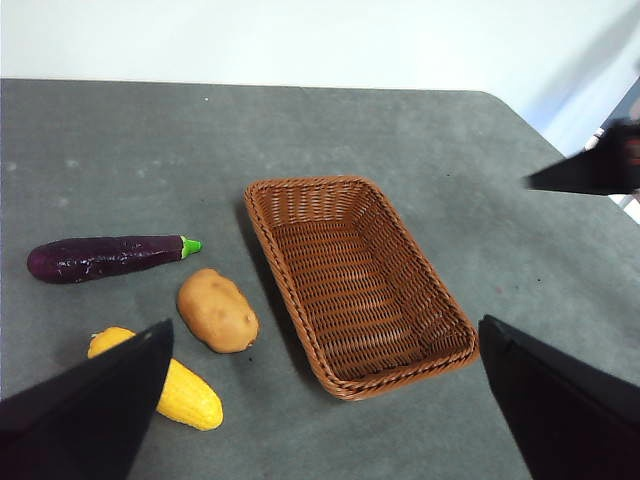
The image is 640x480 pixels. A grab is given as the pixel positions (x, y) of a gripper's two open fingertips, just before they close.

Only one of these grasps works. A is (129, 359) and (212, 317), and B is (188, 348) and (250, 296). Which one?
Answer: B

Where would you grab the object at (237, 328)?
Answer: [[180, 341], [245, 291]]

